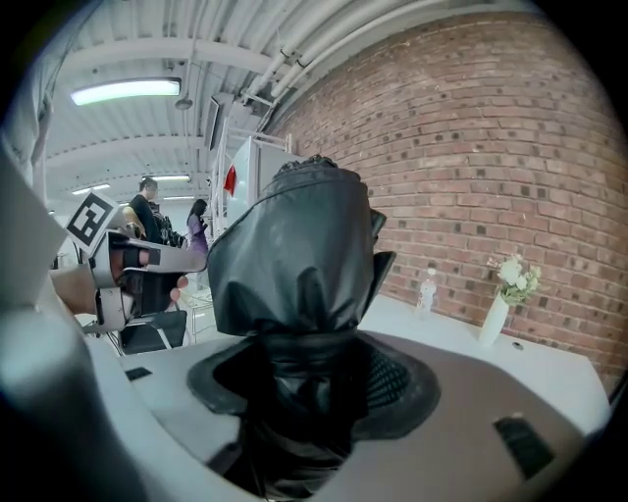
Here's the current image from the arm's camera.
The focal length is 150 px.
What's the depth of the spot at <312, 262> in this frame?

7.8cm.

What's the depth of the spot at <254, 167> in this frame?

55.3cm.

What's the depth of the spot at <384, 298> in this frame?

73.7cm.

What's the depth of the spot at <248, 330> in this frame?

8.8cm.

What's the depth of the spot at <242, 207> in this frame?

61.7cm.

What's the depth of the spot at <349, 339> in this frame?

8.5cm.

